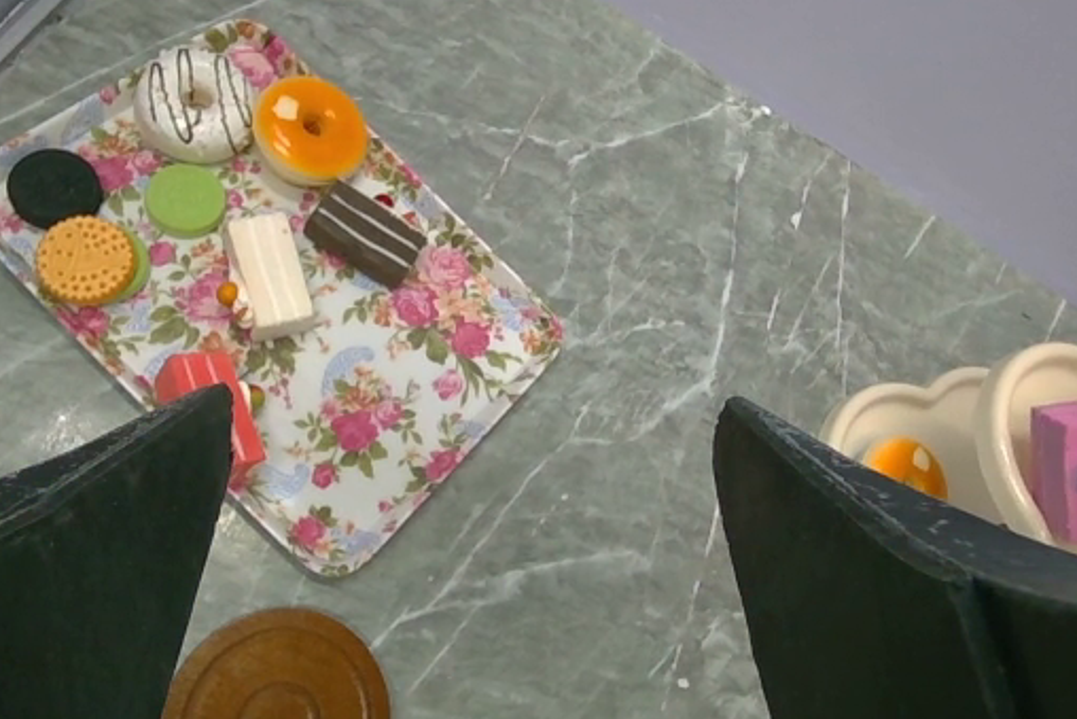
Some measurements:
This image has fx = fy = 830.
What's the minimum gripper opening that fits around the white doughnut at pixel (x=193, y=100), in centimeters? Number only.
6.3
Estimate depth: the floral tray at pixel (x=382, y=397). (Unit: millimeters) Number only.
480
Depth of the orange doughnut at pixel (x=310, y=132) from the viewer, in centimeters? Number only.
50.5
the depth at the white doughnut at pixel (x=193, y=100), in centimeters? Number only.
49.3
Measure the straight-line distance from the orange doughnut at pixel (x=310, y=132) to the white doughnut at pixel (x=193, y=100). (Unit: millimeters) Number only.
70
